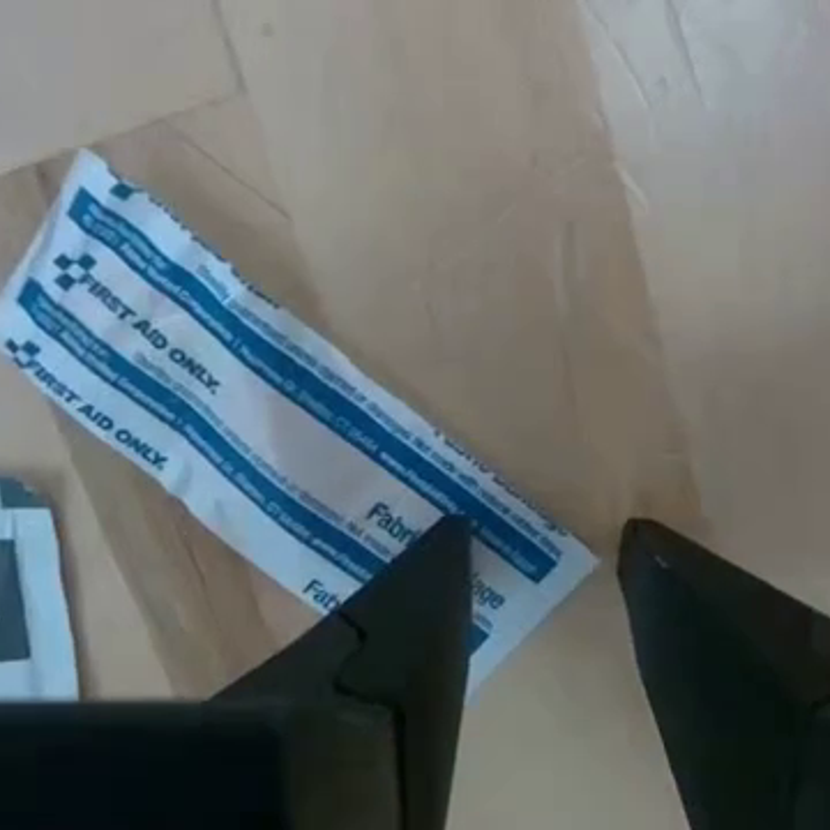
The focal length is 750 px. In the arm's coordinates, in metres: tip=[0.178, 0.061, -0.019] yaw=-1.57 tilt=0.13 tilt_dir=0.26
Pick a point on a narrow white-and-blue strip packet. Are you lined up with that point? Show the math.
Narrow white-and-blue strip packet: pixel (312, 471)
Spot straight below the gripper: (552, 545)
Offset right in the image ≈ -0.033 m
Offset up in the image ≈ 0.012 m
Image right, in the arm's axes = (cos(yaw), sin(yaw)) = (cos(-1.57), sin(-1.57)) = (0.001, -1.000)
Image up, in the arm's axes = (-sin(yaw), cos(yaw)) = (1.000, 0.001)
Move = offset right × image right + offset up × image up = -0.033 × (0.001, -1.000) + 0.012 × (1.000, 0.001) = (0.012, 0.033) m
New position = tip + move = (0.178, 0.061) + (0.012, 0.033) = (0.190, 0.094) m
Distance to move = √(0.012² + 0.033²) = 0.035 m
Lined up (within 0.02 m)? 0.035 ≥ 0.02, so no
